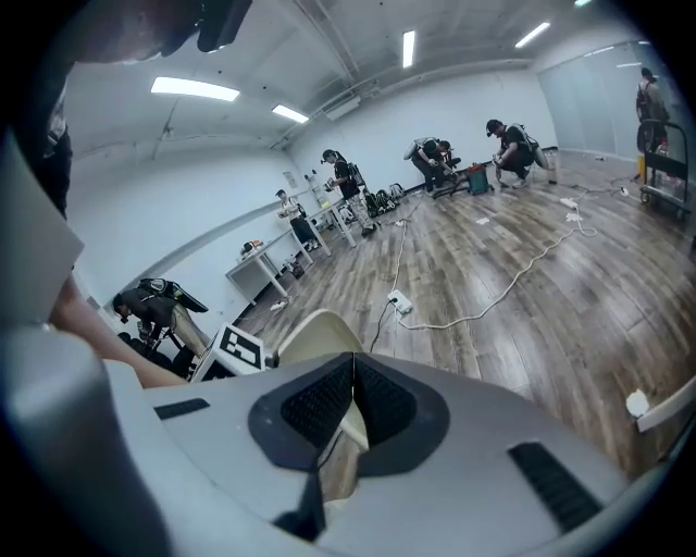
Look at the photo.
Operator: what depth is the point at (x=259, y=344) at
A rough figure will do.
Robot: 20 centimeters
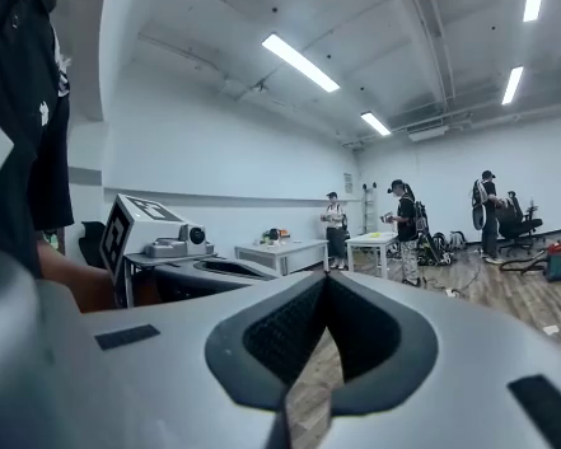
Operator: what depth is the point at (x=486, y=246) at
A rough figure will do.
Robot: 222 centimeters
